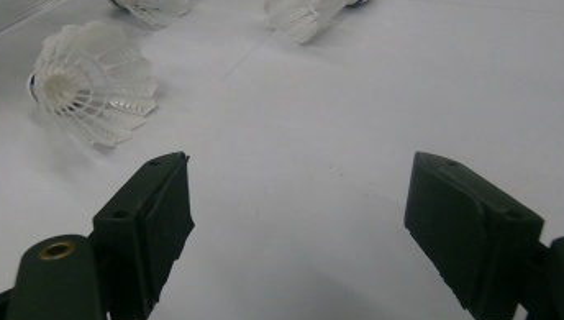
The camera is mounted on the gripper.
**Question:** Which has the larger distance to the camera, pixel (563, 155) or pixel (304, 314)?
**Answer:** pixel (563, 155)

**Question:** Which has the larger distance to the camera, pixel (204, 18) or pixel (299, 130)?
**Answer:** pixel (204, 18)

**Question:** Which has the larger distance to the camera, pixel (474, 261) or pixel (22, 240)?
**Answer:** pixel (22, 240)

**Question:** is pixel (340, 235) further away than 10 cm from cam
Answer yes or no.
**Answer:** yes

